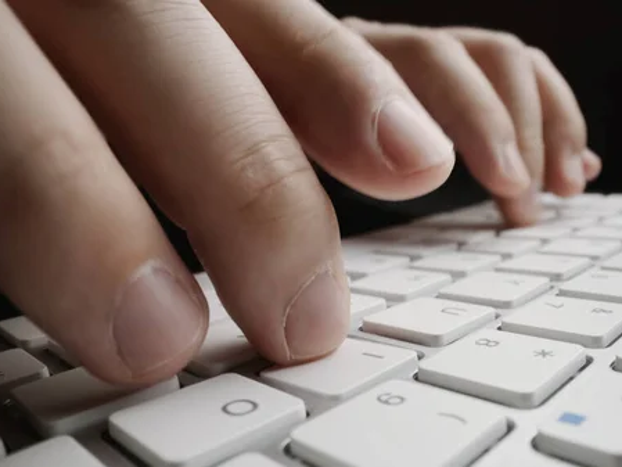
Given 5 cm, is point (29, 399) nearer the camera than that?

no

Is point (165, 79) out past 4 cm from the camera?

yes

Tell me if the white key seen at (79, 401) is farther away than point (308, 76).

no

